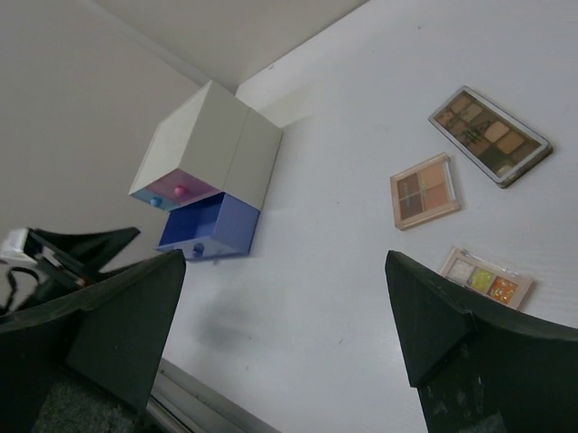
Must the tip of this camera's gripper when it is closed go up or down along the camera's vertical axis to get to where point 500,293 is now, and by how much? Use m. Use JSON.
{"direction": "down", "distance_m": 0.044}

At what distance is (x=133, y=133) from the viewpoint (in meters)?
0.853

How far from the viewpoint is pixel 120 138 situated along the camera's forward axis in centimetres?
83.3

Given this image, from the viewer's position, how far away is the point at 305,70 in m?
0.711

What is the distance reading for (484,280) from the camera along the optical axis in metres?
0.292

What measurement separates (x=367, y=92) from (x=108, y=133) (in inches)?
24.20

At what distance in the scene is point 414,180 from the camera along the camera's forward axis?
1.263 ft

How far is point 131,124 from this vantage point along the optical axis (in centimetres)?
85.2

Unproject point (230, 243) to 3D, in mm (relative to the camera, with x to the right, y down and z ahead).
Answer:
(-105, 46, 563)

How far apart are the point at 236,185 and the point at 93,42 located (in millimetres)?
567

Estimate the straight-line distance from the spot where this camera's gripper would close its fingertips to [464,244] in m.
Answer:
0.233

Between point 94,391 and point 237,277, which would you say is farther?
point 237,277

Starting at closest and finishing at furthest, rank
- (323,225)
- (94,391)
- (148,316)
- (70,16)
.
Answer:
(94,391) < (148,316) < (323,225) < (70,16)

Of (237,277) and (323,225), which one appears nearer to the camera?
(323,225)

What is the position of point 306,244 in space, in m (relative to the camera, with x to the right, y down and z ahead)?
(0.013, 0.042, 0.484)

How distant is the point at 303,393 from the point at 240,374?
4.86 inches

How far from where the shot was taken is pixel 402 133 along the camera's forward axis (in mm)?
437

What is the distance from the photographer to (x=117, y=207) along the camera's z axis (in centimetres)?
81.2

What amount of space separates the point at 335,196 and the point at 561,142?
0.837 ft

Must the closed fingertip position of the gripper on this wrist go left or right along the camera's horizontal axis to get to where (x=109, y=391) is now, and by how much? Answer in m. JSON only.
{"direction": "left", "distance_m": 0.045}

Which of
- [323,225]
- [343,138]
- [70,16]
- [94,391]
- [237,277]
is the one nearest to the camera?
[94,391]

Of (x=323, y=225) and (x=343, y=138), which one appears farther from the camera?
(x=343, y=138)

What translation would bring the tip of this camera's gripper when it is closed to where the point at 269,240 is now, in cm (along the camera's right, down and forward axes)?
(-3.7, 2.2, 40.4)

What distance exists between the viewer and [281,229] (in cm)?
54.2

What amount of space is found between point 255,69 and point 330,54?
1.026 ft

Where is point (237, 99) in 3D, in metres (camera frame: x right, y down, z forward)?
(-0.103, -0.196, 0.605)

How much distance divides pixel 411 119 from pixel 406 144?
0.036 m
